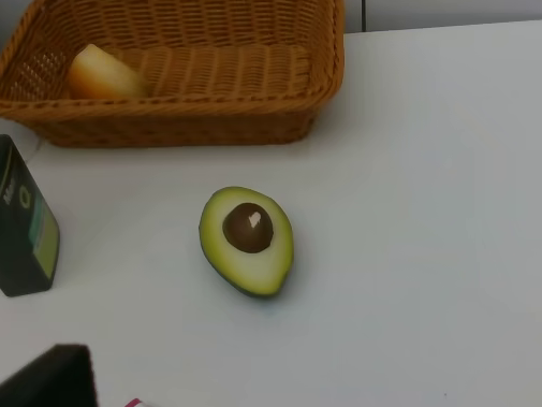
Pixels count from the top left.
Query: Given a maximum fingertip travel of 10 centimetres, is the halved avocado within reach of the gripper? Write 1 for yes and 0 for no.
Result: 0
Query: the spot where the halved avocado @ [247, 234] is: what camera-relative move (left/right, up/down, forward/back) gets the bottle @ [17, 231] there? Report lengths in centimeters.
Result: 14.7 centimetres to the right, 0.3 centimetres down and 1.5 centimetres forward
